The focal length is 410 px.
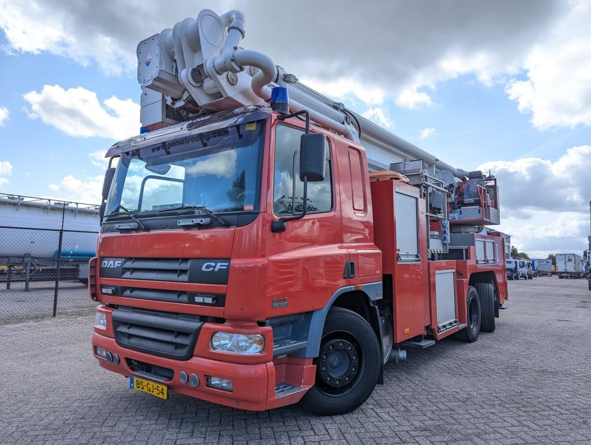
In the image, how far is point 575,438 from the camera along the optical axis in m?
3.53

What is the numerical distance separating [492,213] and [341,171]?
5.53 metres

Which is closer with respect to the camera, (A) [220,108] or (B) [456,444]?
(B) [456,444]

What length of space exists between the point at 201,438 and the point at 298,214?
2028 millimetres

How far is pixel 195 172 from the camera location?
12.0ft

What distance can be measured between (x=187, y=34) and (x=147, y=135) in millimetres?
1065

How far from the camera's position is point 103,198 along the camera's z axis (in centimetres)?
445

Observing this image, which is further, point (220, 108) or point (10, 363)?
point (10, 363)

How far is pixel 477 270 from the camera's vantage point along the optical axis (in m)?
7.41

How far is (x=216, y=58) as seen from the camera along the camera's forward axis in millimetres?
3934

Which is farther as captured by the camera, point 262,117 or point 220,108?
point 220,108

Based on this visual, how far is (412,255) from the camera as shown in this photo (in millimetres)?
5168

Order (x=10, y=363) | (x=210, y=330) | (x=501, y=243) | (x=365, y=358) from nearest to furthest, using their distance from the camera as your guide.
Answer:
(x=210, y=330)
(x=365, y=358)
(x=10, y=363)
(x=501, y=243)

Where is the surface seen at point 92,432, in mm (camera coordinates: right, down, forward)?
(-1761, 1814, 3566)

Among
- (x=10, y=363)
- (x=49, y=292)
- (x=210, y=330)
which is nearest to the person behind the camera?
(x=210, y=330)

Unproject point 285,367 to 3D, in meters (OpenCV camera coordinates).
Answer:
(-0.08, 1.21, 3.45)

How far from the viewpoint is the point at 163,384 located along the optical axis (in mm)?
3404

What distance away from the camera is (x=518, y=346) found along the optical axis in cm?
711

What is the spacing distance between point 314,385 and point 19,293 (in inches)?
592

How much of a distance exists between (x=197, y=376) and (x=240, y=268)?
2.99 feet

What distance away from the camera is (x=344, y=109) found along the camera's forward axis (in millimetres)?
5457

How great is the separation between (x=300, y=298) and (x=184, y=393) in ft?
3.94

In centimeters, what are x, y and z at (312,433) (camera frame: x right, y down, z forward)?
(15, 180, 352)
